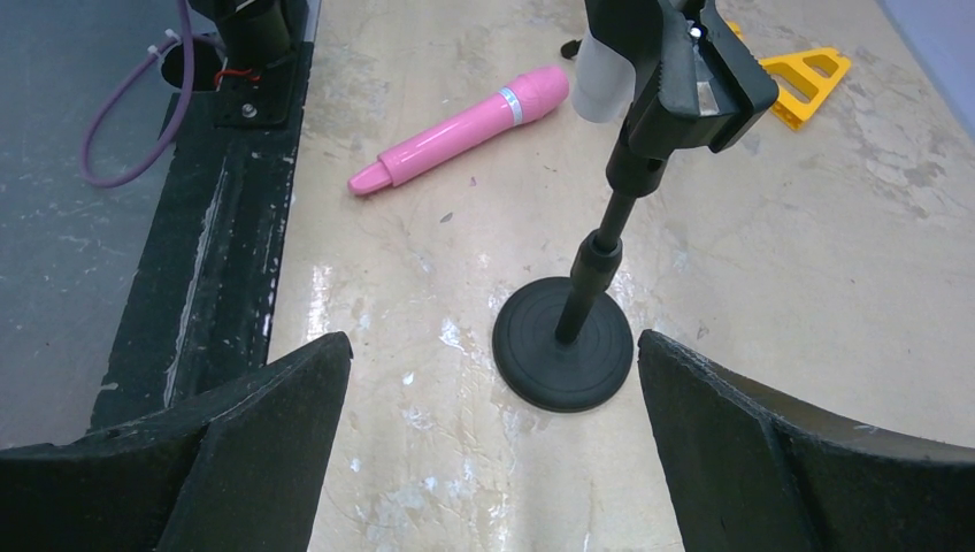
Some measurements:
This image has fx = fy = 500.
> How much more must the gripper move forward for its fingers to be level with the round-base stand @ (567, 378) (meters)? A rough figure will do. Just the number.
0.12
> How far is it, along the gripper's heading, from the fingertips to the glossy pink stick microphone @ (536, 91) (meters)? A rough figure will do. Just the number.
0.38
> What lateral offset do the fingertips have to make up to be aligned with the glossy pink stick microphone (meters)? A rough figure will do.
0.04 right
